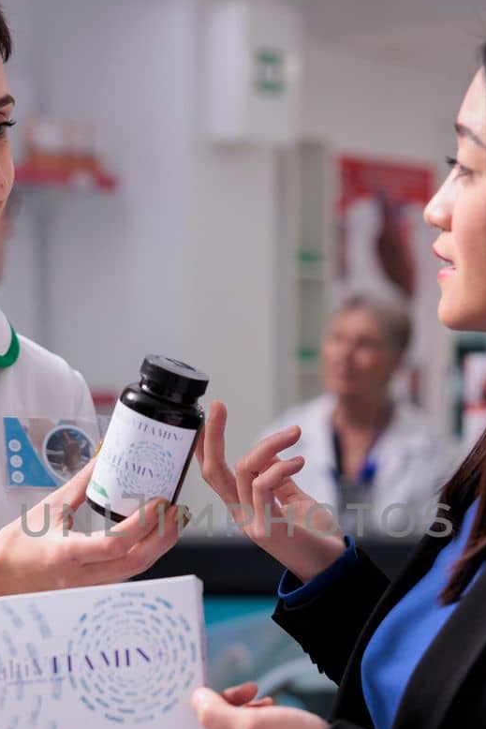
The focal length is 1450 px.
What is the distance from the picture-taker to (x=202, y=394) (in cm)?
109

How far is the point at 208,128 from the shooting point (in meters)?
5.59

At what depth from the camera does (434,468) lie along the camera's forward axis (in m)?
4.89

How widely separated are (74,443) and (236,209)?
4359 millimetres

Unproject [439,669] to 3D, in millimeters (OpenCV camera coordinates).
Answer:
(136, 209, 987)

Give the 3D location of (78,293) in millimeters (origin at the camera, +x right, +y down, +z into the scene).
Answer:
(-656, -279, 5841)

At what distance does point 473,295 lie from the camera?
1093mm

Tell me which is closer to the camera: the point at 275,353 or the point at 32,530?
the point at 32,530

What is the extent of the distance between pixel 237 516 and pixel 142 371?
30 centimetres

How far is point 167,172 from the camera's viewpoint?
5583mm

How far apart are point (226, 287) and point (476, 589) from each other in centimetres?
472

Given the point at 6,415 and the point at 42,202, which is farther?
the point at 42,202

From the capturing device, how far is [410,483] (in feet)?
15.5

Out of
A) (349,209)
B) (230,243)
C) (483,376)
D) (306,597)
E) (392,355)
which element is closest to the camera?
(306,597)

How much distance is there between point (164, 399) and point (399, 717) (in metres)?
0.28

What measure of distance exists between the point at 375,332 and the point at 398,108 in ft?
9.62

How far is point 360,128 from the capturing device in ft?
23.6

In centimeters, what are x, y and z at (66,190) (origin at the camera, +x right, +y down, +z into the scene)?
(-70, -68, 581)

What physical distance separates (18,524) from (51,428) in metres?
0.29

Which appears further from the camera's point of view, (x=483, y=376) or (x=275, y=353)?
(x=275, y=353)

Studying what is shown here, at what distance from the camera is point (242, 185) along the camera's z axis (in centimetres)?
573

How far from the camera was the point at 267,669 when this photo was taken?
2.46m

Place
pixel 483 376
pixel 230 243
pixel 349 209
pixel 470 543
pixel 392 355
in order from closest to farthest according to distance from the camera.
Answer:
pixel 470 543
pixel 483 376
pixel 392 355
pixel 230 243
pixel 349 209
